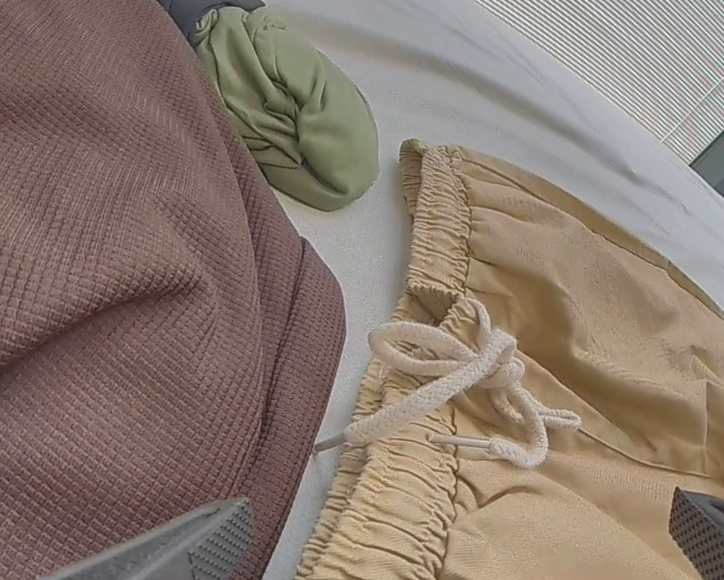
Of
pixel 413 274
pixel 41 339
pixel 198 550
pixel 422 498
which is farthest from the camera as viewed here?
pixel 413 274

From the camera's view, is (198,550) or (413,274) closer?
(198,550)

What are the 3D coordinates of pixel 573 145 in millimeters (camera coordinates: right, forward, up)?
(253, 487, 177)

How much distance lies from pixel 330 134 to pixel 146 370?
148 millimetres

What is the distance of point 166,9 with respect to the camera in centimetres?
19.3

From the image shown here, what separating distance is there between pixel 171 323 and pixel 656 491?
0.781 ft

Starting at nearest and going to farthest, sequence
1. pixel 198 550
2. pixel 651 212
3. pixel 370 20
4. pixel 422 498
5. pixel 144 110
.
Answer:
pixel 198 550 < pixel 422 498 < pixel 144 110 < pixel 370 20 < pixel 651 212

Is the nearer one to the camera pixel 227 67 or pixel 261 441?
pixel 261 441

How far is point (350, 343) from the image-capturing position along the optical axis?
7.42 inches

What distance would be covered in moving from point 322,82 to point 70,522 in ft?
0.695

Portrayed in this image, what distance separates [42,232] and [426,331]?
4.66 inches

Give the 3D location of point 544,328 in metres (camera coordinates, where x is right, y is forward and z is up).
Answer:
(0.088, 0.204, -0.019)

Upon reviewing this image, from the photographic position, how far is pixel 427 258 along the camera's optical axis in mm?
205

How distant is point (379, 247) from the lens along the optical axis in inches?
9.11

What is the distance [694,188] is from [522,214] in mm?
870

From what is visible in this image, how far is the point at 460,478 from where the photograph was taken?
5.21 inches

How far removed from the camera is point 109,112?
141 millimetres

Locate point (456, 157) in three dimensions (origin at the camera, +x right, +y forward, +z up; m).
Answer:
(0.061, 0.285, 0.089)

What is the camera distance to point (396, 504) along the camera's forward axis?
11.7 cm

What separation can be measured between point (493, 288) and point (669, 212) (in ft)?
1.703

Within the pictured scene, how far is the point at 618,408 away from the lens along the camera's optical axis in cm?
20.8

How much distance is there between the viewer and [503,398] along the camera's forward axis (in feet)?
0.552

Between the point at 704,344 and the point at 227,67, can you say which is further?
the point at 704,344
